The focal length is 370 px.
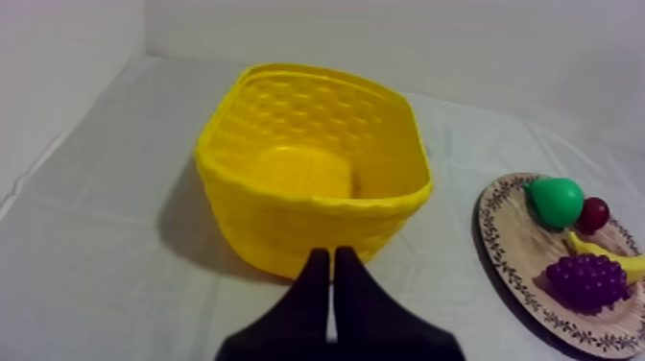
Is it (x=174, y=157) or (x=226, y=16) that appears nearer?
(x=174, y=157)

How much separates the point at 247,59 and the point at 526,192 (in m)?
0.545

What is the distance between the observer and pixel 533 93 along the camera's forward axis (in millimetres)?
699

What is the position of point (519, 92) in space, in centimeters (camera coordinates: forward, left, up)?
(69.9, -42.3, 19.4)

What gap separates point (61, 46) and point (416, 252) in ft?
1.721

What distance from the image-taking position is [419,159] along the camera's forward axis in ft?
1.069

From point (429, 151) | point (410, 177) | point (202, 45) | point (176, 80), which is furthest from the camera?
point (202, 45)

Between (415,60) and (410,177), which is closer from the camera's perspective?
(410,177)

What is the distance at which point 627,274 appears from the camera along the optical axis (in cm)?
35.6

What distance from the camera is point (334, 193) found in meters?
0.435

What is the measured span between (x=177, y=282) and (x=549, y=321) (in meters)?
0.372

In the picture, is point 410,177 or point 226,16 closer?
point 410,177

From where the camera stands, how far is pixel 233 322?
287 mm

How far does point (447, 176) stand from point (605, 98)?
1.879 ft

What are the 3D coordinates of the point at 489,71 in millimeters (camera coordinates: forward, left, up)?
(678, -339, 228)

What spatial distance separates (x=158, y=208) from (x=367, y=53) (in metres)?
0.479

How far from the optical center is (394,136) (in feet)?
1.349

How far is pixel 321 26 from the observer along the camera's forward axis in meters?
0.639

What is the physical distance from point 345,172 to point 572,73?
60.9 cm

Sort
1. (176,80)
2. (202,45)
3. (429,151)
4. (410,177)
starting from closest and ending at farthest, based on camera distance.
1. (410,177)
2. (429,151)
3. (176,80)
4. (202,45)

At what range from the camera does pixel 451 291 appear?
352 mm

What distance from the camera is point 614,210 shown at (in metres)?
0.523

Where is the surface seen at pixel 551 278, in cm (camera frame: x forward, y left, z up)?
(35.3, -26.0, -10.9)
